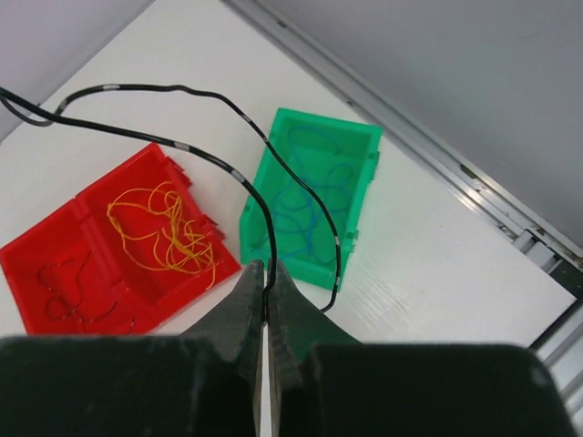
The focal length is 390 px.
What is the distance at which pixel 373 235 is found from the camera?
1.586 ft

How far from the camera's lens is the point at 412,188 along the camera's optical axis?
492 mm

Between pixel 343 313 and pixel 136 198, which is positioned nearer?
pixel 343 313

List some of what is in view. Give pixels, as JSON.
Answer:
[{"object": "black wire", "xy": [138, 87]}]

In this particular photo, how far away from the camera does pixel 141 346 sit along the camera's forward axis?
0.031 m

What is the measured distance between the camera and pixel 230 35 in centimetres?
59.5

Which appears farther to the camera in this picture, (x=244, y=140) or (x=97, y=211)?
(x=244, y=140)

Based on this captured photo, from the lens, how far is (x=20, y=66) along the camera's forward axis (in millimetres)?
555

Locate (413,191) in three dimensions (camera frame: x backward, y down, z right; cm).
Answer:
(-49.1, -3.4, 14.6)

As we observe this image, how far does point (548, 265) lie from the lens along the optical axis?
0.460m

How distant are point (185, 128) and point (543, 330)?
512 mm

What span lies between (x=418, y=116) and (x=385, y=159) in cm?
8.4

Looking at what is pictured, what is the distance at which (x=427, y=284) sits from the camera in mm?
462

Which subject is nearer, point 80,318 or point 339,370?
point 339,370

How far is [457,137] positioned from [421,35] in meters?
0.145

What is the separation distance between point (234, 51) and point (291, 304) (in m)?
0.566

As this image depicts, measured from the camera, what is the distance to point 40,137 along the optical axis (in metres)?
0.586

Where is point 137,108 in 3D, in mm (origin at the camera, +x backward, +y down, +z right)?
(-580, -168, -238)
